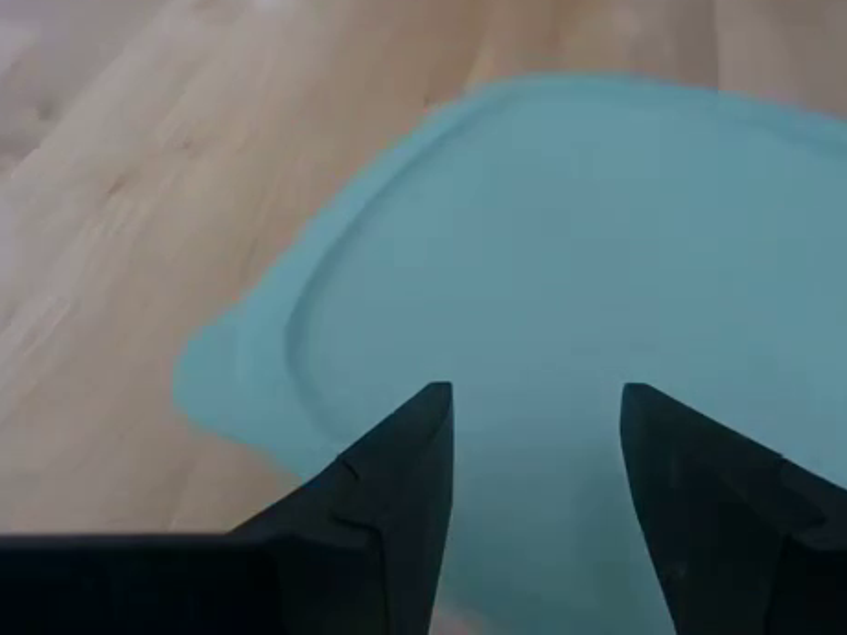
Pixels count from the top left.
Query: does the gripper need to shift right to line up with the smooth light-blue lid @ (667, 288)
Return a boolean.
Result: True
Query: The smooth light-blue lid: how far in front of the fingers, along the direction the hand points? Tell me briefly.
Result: Looks like 13.6 centimetres.
